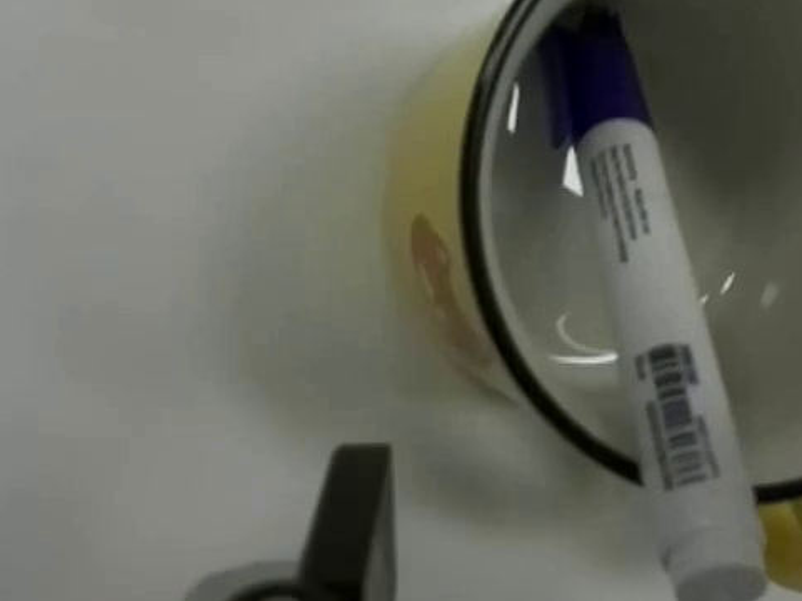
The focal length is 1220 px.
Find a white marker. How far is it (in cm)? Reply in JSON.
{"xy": [702, 516], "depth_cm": 16.1}
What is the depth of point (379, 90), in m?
0.25
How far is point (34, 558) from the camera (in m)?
0.24
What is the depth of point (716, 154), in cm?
25.5
